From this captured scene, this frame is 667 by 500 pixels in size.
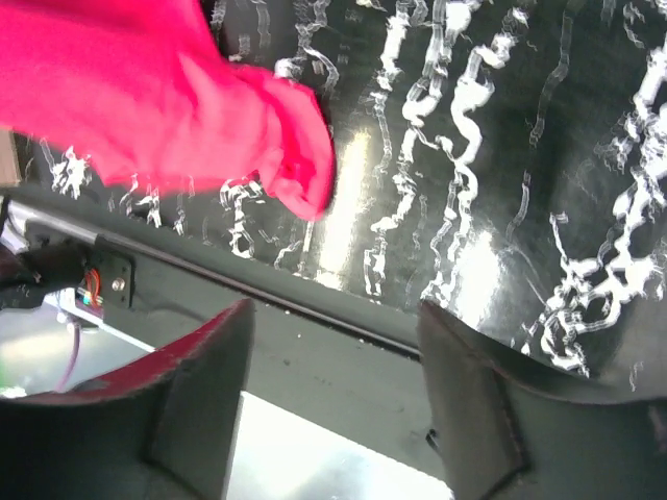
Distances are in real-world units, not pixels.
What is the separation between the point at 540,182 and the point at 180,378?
315mm

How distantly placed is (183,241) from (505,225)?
34.6 centimetres

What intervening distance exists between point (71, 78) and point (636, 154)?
441mm

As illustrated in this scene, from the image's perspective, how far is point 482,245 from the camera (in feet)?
1.137

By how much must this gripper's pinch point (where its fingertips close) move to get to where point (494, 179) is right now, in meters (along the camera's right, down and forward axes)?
(0.130, -0.080, 0.182)

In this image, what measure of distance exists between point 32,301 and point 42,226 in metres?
0.138

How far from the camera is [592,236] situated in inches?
12.35

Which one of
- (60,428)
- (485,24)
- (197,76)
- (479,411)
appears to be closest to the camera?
(60,428)

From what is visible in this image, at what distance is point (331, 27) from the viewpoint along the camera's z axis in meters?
0.355

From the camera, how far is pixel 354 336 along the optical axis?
1.356 feet

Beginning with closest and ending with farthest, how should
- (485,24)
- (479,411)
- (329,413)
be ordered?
(479,411) → (485,24) → (329,413)

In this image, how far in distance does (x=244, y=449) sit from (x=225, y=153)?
1.177 ft

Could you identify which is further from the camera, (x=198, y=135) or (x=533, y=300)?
(x=198, y=135)

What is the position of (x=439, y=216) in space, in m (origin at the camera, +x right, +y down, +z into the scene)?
(0.088, -0.033, 0.355)

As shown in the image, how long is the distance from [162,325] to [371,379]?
0.898 feet

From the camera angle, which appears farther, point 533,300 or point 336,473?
point 336,473

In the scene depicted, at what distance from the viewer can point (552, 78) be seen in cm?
30.1

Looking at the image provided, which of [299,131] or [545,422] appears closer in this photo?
[545,422]

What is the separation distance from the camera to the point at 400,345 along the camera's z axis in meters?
0.397

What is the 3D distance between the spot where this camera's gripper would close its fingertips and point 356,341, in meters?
0.272

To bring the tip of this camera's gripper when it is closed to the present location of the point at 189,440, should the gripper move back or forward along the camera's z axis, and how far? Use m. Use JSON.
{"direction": "back", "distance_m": 0.062}

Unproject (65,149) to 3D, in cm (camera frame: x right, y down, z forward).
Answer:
(-34.8, -13.4, 51.6)

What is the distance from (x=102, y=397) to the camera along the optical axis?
0.207 ft

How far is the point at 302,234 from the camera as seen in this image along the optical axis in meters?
0.410

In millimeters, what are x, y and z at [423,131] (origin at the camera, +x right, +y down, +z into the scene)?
(73, -104, 345)

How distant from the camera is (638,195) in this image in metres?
0.296

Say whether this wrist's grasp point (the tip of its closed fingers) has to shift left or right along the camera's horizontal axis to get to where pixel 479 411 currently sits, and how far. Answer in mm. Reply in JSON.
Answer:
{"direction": "right", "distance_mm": 32}
